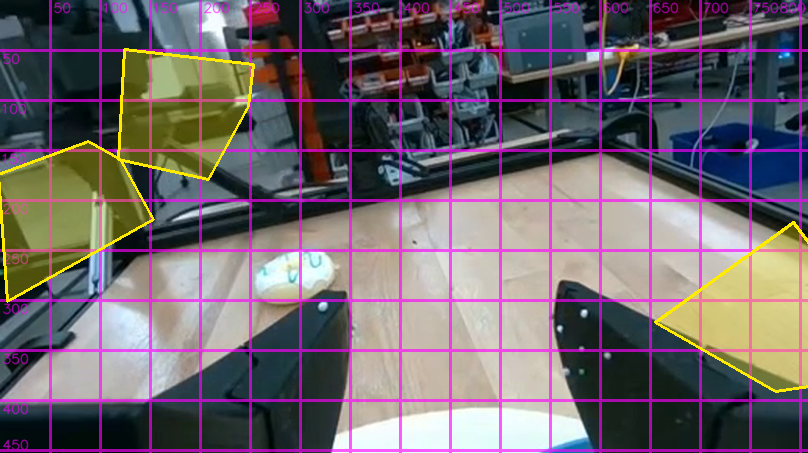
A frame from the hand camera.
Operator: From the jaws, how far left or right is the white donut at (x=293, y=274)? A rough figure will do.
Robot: 123 millimeters to the left
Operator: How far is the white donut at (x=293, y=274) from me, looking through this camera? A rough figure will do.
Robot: approximately 499 millimeters
